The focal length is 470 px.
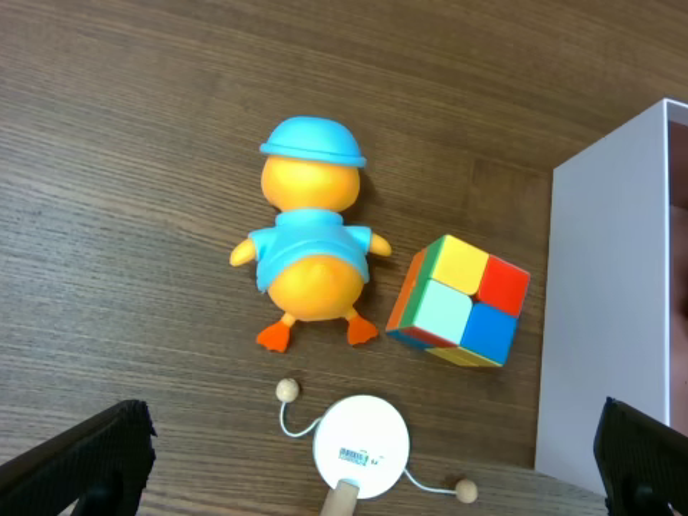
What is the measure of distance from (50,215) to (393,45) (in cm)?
22.4

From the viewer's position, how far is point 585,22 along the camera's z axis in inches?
13.42

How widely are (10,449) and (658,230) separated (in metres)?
0.311

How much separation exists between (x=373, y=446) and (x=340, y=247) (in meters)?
0.104

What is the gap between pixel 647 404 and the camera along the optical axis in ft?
0.610

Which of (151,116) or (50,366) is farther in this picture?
(151,116)

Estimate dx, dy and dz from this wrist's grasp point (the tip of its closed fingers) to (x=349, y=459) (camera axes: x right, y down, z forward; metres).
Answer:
(-0.003, 0.067, 0.138)

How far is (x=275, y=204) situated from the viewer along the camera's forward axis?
24.2 centimetres

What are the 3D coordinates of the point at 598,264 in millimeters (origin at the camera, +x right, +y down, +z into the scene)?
(136, 3, 239)

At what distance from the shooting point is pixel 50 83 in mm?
259

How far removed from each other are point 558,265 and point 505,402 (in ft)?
0.291

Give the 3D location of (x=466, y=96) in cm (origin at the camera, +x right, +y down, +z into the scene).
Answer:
(8.2, -10.8, 30.6)

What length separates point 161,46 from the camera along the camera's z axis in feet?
0.903

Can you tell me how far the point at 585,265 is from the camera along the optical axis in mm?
251

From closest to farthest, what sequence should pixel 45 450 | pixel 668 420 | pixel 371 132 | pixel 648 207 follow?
pixel 45 450
pixel 668 420
pixel 648 207
pixel 371 132

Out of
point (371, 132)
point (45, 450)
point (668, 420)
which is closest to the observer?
point (45, 450)

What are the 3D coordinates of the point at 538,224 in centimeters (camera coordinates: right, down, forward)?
(12.7, -2.2, 29.5)

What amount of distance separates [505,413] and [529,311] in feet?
0.207

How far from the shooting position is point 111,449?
8.4 centimetres

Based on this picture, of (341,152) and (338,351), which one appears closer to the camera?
(341,152)

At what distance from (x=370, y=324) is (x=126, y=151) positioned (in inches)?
6.33

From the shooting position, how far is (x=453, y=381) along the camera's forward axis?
0.262 meters

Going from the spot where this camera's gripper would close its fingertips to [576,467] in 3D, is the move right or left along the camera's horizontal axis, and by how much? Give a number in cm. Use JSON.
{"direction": "right", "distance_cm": 11.0}

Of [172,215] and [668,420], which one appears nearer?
[668,420]

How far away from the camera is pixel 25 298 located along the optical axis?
0.768ft

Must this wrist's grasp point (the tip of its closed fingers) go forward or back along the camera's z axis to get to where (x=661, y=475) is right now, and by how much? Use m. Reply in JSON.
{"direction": "back", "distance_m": 0.025}

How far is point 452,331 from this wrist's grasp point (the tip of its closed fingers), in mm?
128
